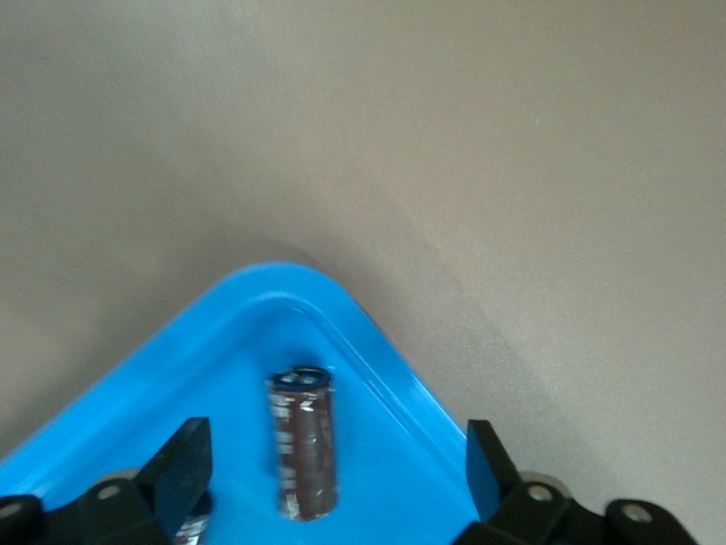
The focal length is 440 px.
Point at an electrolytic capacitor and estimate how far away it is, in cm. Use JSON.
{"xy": [302, 439], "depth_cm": 18.3}
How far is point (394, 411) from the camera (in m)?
0.209
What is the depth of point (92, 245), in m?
0.190
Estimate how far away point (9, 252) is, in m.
0.188
